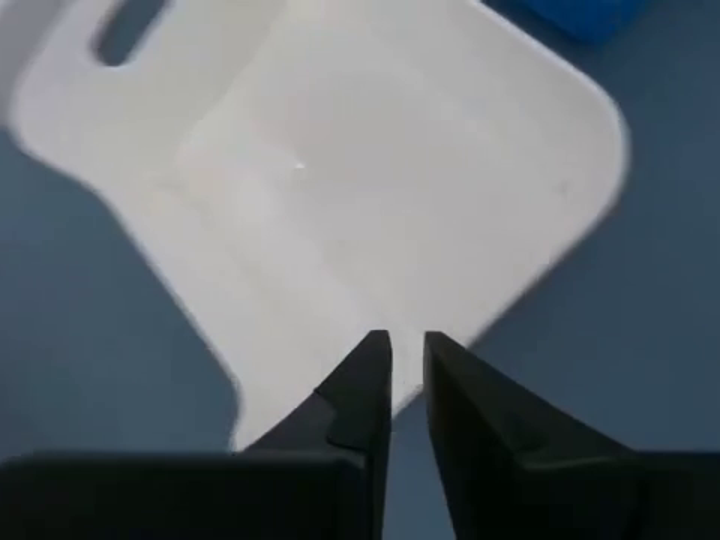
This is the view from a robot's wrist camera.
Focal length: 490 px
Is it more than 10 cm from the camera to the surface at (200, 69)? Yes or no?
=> yes
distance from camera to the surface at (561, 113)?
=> approximately 19 cm
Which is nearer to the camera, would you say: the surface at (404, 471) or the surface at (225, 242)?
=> the surface at (404, 471)
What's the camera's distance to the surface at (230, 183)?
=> approximately 24 cm
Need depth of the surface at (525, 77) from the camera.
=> approximately 19 cm
